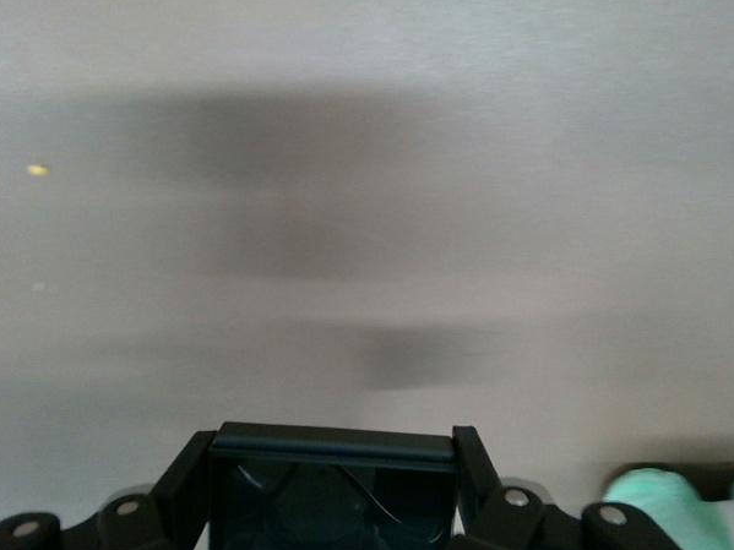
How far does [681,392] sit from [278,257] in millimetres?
189

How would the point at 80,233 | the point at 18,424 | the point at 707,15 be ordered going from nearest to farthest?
the point at 707,15
the point at 80,233
the point at 18,424

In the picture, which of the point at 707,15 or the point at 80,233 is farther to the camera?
the point at 80,233

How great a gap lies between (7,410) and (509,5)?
0.270m

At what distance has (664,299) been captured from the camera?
0.645 feet

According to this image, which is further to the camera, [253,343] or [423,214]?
[253,343]

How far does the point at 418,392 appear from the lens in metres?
0.213

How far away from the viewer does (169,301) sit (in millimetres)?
198

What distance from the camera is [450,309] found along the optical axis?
19.9 centimetres

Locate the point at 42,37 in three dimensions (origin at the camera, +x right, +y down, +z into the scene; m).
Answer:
(-0.112, -0.082, 0.162)

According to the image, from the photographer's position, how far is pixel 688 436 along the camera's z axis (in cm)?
22.2

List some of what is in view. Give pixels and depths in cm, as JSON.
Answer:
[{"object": "phone", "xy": [333, 484], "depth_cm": 13.3}]

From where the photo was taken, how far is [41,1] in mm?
158

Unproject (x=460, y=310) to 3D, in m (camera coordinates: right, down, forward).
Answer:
(0.039, 0.015, 0.199)

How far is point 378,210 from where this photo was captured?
18.4 centimetres

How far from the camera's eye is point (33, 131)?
173 millimetres

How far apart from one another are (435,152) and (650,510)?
18.1 centimetres

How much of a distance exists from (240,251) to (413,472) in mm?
107
